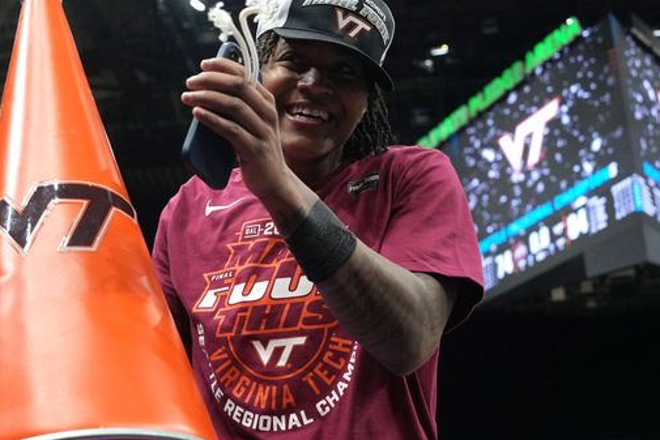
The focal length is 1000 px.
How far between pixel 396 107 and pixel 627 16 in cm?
493

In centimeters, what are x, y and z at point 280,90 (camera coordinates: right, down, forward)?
(-6, -16, 125)

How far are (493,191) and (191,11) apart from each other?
12.5 ft

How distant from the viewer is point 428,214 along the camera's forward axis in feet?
3.78

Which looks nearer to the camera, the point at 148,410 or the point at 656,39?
the point at 148,410

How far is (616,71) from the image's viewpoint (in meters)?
7.60

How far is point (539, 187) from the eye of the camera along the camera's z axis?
786 centimetres

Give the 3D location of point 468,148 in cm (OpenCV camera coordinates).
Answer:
(125, -65, 911)

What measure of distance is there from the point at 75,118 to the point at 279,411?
0.40 m

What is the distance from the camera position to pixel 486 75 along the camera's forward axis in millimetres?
11817

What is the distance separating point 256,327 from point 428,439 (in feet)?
0.77

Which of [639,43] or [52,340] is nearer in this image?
[52,340]

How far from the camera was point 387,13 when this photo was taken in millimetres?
1331

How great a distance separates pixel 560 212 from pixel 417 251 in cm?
676

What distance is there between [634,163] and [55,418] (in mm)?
6706

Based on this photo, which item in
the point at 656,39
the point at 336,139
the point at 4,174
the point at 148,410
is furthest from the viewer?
the point at 656,39

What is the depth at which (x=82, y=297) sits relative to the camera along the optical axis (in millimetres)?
921

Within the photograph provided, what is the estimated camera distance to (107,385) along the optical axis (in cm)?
86

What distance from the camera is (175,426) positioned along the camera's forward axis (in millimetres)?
866

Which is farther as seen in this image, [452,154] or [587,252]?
[452,154]

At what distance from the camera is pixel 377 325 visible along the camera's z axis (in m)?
0.98

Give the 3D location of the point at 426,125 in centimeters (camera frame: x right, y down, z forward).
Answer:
(125, -122, 1310)

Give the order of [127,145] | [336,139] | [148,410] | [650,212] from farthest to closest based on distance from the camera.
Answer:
[127,145] → [650,212] → [336,139] → [148,410]
